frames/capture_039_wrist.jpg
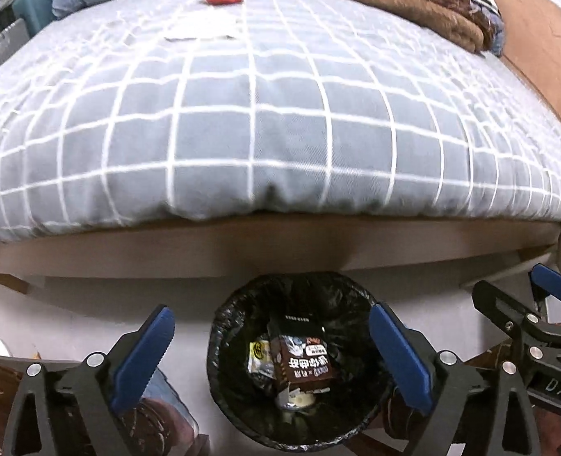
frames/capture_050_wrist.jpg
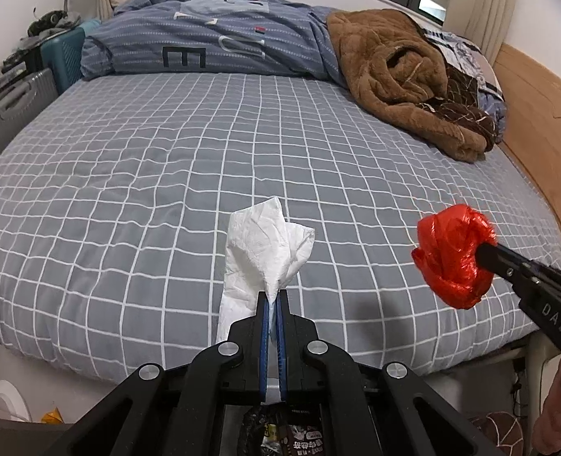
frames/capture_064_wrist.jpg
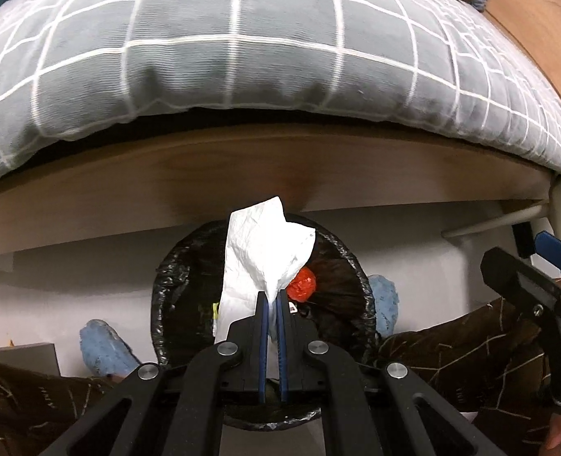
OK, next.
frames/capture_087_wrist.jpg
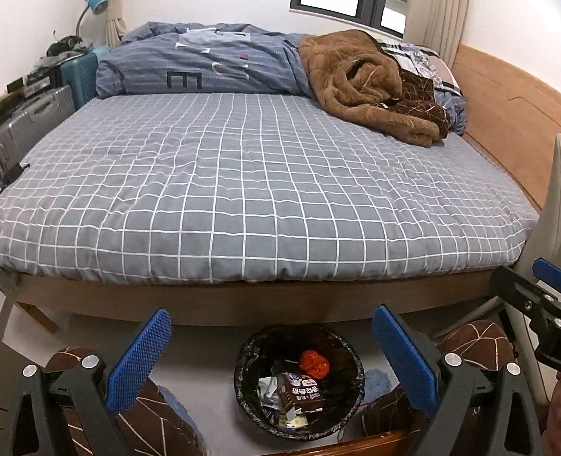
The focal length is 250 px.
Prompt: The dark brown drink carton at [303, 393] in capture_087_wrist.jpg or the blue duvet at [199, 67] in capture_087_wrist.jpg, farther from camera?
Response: My answer is the blue duvet.

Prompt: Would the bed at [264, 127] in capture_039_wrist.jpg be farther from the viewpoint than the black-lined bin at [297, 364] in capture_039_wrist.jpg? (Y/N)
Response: N.

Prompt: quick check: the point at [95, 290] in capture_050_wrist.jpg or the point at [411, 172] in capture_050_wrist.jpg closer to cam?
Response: Should be the point at [95, 290] in capture_050_wrist.jpg.

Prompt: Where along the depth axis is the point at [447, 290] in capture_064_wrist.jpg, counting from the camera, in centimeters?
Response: Its depth is about 64.4 centimetres.

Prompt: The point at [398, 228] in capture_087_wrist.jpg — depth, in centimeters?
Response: 43.8 centimetres, roughly.

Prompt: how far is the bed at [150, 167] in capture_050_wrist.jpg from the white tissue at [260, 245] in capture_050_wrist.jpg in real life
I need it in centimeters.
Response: About 33.3 centimetres apart.

